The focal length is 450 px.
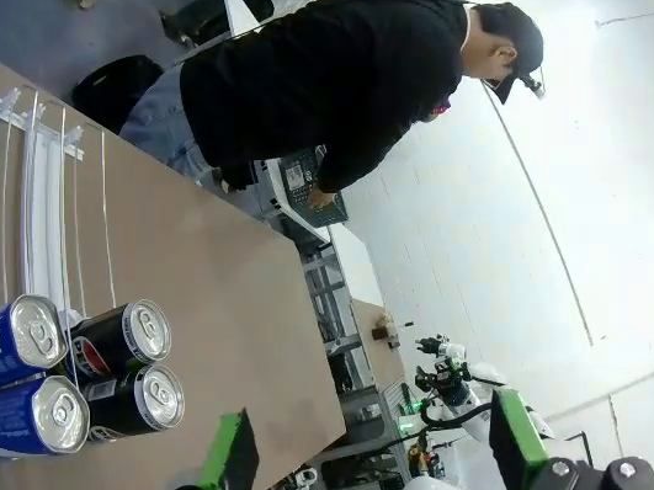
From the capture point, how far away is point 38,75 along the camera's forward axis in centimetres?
152.4

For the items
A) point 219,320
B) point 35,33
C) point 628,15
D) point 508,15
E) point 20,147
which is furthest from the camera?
point 628,15

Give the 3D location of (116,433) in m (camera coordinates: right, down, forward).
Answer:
(-0.190, 0.165, 0.344)

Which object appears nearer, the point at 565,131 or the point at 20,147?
the point at 20,147

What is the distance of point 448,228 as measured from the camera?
3.914m

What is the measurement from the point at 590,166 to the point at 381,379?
9.163 ft

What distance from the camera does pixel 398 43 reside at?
34.84 inches

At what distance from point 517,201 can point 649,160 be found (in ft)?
4.649

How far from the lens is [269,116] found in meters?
0.987

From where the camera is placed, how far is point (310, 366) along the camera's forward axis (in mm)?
1120

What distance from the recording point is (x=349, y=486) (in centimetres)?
266.4

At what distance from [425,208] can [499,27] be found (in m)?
3.049

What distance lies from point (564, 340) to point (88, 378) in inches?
152.32

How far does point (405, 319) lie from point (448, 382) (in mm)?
2885

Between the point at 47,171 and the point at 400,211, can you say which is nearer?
the point at 47,171

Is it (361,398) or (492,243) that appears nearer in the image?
(361,398)

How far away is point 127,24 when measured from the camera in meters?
2.359

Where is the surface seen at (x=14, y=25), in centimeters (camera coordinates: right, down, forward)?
(-133.0, -94.4, 140.0)

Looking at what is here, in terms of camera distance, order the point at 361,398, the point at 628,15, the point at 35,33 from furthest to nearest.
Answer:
the point at 628,15 > the point at 361,398 > the point at 35,33

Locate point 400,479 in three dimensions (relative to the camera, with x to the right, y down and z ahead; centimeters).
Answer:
(45.0, 146.3, 250.7)

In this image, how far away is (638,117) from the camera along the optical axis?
11.348 ft

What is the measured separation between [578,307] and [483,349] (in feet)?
3.037

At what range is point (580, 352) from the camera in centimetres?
335.2
